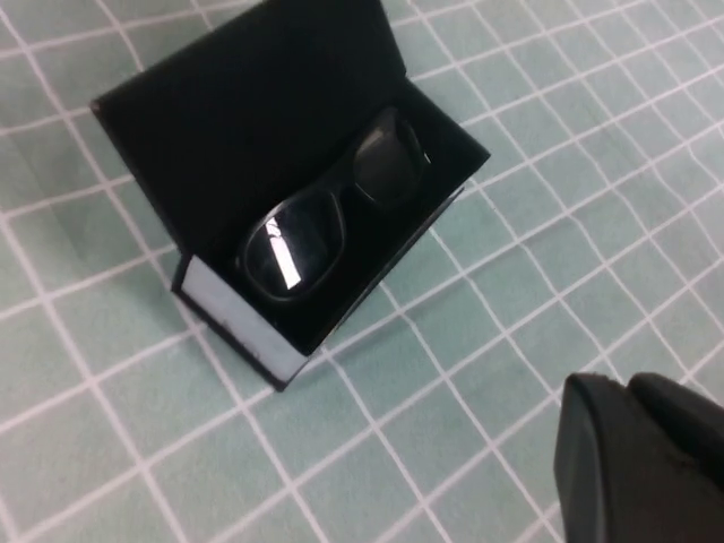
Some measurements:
How much more distant from the viewpoint is the spot at pixel [597, 89] than the spot at pixel [287, 399]?
(A) 37.1 centimeters (B) 8.7 centimeters (C) 18.0 centimeters (D) 4.2 centimeters
Answer:
(C) 18.0 centimeters
How much more distant from the viewpoint is the spot at pixel [632, 294] than the spot at pixel [92, 399]?
(A) 57.8 centimeters (B) 6.6 centimeters (C) 13.6 centimeters (D) 28.0 centimeters
Answer:
(C) 13.6 centimeters
How much more distant from the viewpoint is the spot at pixel [549, 157] than the spot at pixel [362, 459]?
(A) 7.7 centimeters (B) 13.3 centimeters
Answer:
(B) 13.3 centimeters
Find the distance between the spot at pixel [70, 128] and the camera.
(A) 33.7 centimeters (B) 15.7 centimeters
Answer:
(A) 33.7 centimeters
If I drew a straight line from the spot at pixel [92, 399] to the spot at pixel [549, 157], how long would it be?
(A) 31.4 centimeters (B) 15.9 centimeters
Answer:
(A) 31.4 centimeters
